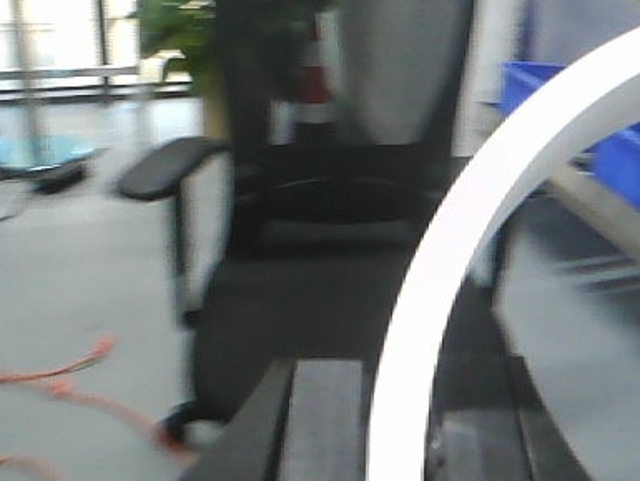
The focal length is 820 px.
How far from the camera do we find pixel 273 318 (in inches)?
53.41

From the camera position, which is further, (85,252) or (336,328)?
(85,252)

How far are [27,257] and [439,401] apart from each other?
247.5cm

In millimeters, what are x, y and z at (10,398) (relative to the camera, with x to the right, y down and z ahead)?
(-651, 331, 1840)

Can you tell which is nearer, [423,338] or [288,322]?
[423,338]

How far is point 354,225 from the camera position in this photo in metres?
1.620

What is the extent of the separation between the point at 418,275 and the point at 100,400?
181.5 centimetres

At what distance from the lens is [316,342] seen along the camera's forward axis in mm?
1285

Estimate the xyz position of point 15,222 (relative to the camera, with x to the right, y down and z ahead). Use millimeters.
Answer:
(-933, -61, 2626)

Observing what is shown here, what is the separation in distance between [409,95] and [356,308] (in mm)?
417

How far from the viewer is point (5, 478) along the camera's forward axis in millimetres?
1636

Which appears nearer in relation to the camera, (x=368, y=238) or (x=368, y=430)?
(x=368, y=430)

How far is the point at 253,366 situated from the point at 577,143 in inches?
46.97

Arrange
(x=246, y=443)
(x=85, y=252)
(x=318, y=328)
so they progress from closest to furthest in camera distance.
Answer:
(x=246, y=443), (x=318, y=328), (x=85, y=252)

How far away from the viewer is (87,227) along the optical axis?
259.3cm

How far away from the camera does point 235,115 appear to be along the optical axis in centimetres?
150.6

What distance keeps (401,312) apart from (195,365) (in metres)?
1.230

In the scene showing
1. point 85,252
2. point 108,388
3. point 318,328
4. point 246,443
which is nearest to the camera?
point 246,443

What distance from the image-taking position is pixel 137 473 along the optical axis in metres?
1.626

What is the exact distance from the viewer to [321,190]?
1580 mm

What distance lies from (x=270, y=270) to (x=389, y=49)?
45.2 cm

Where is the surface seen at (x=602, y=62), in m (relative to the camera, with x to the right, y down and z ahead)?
(0.039, -0.024, 0.109)

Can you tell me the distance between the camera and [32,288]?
226.1cm
